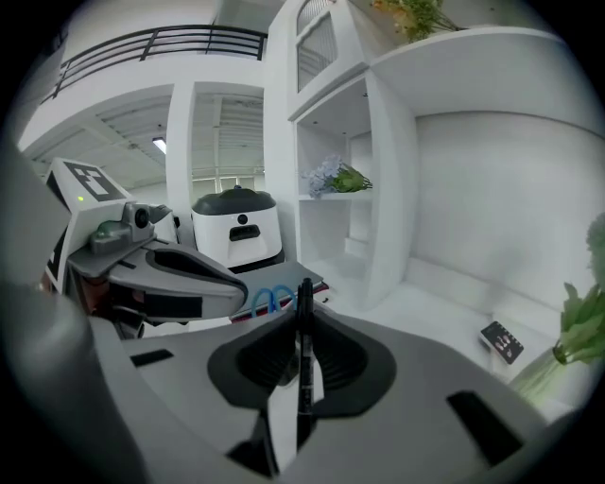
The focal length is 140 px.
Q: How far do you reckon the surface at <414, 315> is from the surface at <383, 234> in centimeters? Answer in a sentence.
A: The surface at <383, 234> lies at a distance from the surface at <414, 315> of about 21.4 centimetres.
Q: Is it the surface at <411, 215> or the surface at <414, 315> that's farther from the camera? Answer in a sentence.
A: In this photo, of the surface at <411, 215> and the surface at <414, 315>, the more distant one is the surface at <411, 215>.
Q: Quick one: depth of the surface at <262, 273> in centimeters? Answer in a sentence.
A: The estimated depth of the surface at <262, 273> from the camera is 36.7 centimetres.
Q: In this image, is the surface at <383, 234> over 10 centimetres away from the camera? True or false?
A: True
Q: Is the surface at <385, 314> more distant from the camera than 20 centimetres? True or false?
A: True
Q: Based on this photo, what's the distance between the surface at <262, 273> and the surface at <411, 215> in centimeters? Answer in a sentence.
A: A string stretched from the surface at <262, 273> to the surface at <411, 215> would measure 42.6 centimetres.
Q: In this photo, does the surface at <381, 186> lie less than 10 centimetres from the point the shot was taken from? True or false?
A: False
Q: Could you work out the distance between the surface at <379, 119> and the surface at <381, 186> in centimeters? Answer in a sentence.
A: In the real scene, the surface at <379, 119> and the surface at <381, 186> are separated by 11.9 centimetres, point to point.
